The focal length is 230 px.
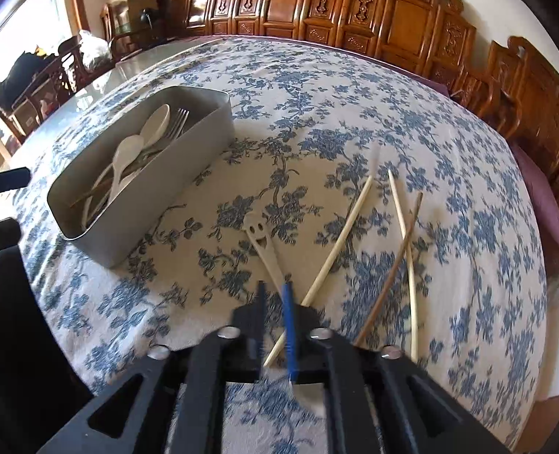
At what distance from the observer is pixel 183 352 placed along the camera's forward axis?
0.069m

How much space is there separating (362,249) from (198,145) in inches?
6.75

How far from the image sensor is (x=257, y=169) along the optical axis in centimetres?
21.9

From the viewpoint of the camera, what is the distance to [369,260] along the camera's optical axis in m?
0.173

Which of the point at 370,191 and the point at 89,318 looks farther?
the point at 370,191

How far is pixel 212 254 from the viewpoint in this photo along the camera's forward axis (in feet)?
0.563

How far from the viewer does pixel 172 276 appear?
0.527 ft

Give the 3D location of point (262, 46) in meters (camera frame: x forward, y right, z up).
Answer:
(0.493, -0.045, 0.516)

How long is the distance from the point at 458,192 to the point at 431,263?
0.131 meters

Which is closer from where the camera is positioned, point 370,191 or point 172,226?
point 172,226

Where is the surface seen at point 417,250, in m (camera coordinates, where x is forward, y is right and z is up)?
(0.178, 0.125, -0.021)

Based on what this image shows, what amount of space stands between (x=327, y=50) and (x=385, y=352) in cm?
69.6

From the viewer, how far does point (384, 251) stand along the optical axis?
177mm

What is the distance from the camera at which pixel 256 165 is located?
0.729ft

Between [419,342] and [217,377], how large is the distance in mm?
159

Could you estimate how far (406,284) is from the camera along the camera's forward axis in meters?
0.162

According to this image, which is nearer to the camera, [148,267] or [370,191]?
[148,267]
